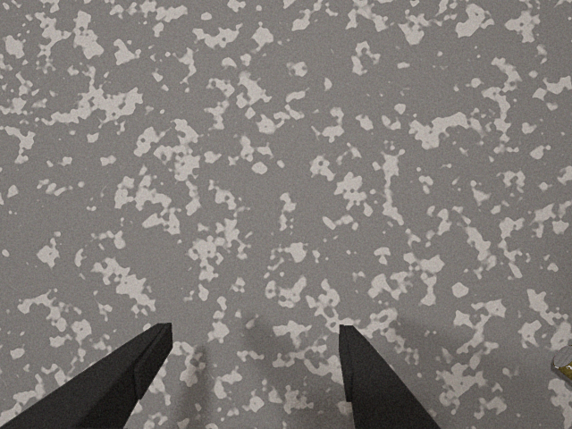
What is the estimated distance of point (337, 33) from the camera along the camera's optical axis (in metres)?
0.226

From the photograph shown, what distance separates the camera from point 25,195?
0.773 ft

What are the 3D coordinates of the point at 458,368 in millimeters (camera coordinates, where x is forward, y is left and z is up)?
(207, -89, -79)

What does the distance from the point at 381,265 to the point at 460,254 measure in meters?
0.042

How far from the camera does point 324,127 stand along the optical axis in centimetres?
22.3

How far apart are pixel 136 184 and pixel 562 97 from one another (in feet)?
0.769

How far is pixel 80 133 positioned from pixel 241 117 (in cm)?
9.1

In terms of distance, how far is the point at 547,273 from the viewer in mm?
207

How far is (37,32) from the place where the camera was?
0.794 feet

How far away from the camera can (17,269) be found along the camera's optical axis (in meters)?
0.233

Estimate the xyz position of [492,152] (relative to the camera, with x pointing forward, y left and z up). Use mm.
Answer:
(214, -110, 33)

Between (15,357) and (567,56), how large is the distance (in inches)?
13.30

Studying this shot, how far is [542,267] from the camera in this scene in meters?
0.207

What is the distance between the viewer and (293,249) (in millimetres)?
220

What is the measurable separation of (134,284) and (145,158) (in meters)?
0.069

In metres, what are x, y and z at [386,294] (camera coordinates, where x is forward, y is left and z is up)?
(0.213, -0.053, -0.042)

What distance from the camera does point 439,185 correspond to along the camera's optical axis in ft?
0.705

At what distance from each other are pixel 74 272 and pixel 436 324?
7.70 inches
